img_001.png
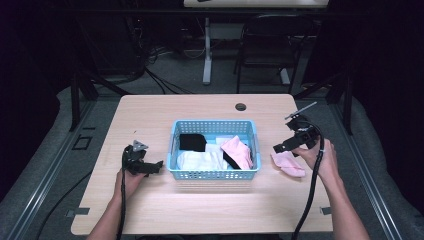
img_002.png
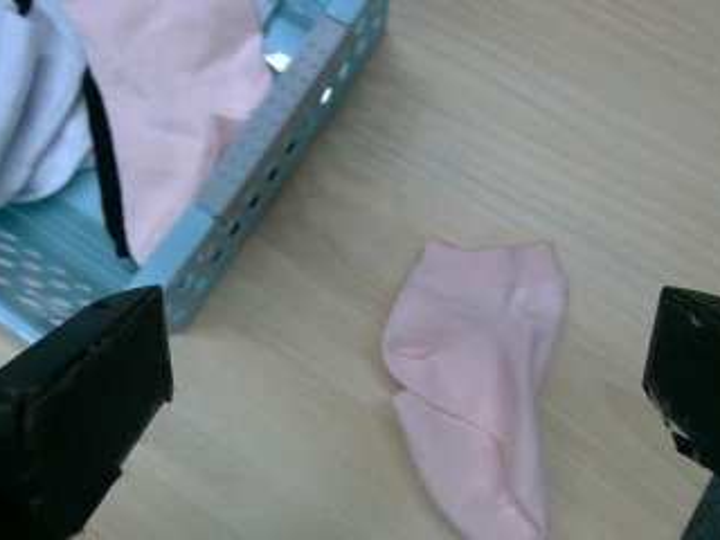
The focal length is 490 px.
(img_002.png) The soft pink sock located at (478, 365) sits 22.5 centimeters from the camera.
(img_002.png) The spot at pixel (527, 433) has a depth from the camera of 21.4 centimeters.
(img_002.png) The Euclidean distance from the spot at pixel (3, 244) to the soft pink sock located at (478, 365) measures 21.7 centimeters.
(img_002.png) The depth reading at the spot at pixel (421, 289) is 23.1 centimeters.
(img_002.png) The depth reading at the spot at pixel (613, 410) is 22.5 centimeters.
